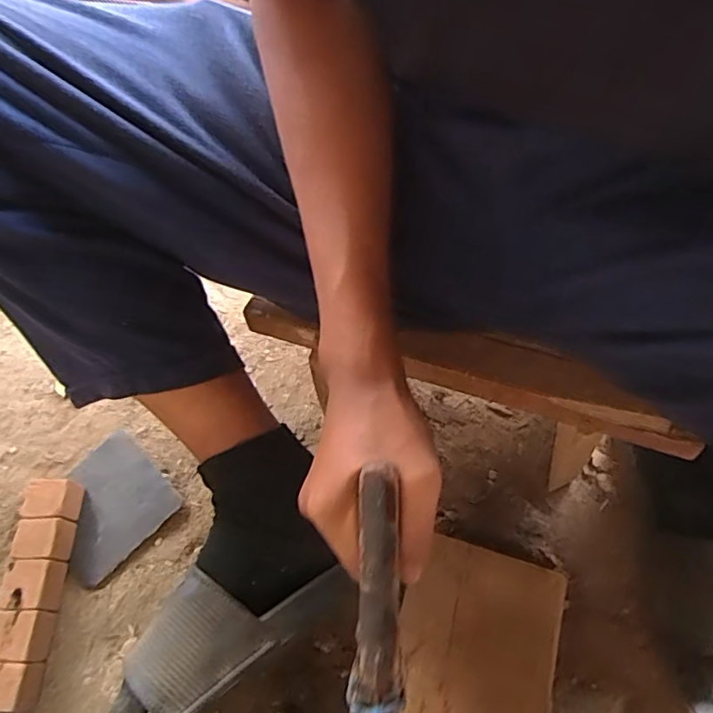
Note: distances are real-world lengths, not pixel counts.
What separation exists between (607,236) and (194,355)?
0.28 metres

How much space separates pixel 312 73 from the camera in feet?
0.92

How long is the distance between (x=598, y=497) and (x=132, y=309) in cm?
41.4

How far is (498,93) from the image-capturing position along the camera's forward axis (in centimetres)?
28.2

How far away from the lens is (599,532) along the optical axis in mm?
461

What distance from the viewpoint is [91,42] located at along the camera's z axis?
334 mm

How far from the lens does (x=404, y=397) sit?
0.29 meters

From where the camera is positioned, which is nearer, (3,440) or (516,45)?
(516,45)

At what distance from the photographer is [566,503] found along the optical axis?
481 millimetres

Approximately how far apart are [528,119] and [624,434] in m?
0.24

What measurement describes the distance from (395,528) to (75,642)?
0.37m

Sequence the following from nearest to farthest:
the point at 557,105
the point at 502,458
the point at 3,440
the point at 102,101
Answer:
the point at 557,105 → the point at 102,101 → the point at 502,458 → the point at 3,440

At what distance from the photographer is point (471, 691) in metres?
0.36

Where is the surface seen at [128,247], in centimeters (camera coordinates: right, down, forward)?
(-14.7, -7.0, 35.6)

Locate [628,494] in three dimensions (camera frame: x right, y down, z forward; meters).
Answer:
(0.237, 0.121, 0.467)

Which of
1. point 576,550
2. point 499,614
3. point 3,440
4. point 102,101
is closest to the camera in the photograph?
point 102,101

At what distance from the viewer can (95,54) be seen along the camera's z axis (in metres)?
0.33

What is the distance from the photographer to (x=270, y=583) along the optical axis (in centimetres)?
39.7

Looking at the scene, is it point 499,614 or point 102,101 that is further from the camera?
point 499,614

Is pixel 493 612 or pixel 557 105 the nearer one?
pixel 557 105

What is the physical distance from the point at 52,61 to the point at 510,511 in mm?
467

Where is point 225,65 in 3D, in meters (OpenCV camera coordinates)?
(-0.081, -0.182, 0.347)

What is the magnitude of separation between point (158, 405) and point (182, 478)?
14.3cm
